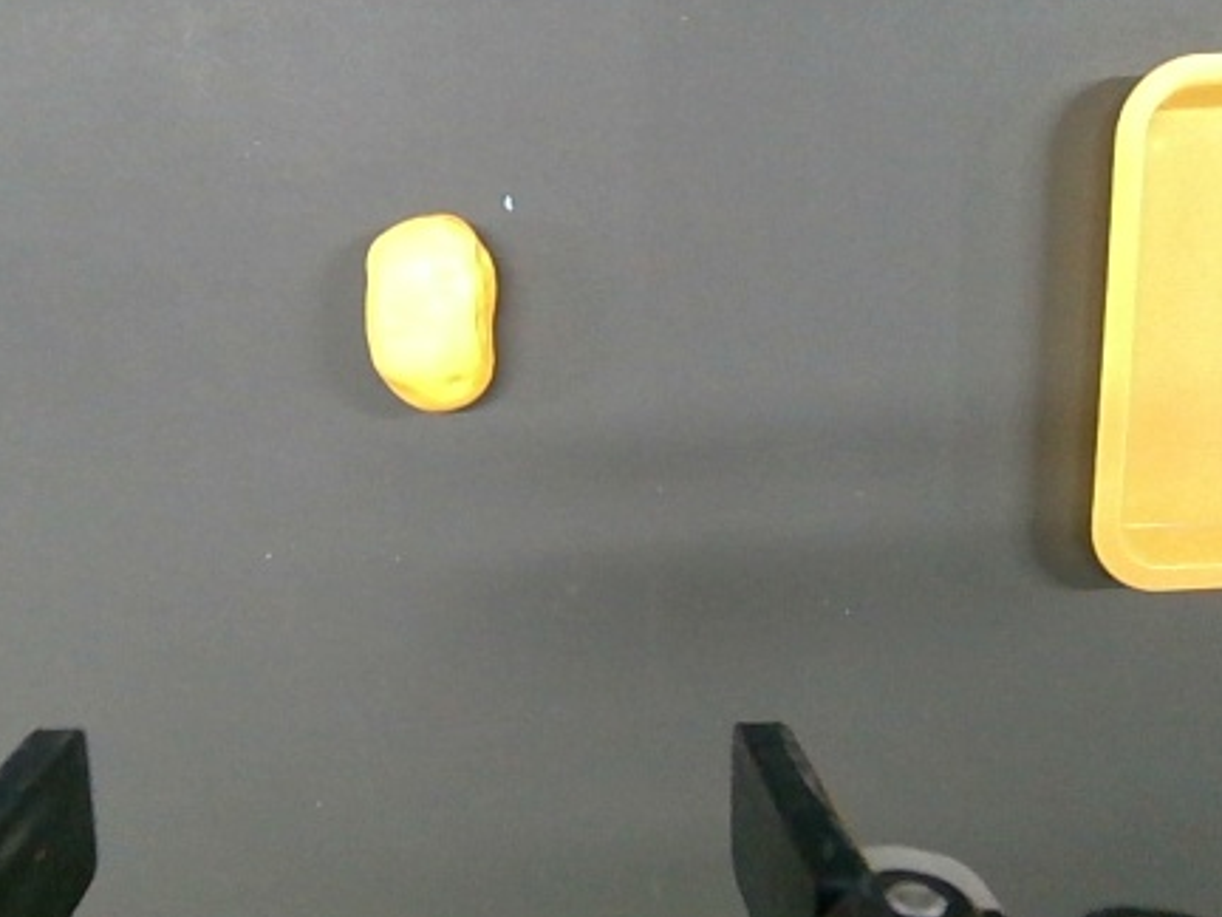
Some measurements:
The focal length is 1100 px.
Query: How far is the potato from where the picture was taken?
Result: 500 mm.
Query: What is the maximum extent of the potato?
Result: 93 mm.
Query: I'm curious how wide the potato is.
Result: 62 mm.
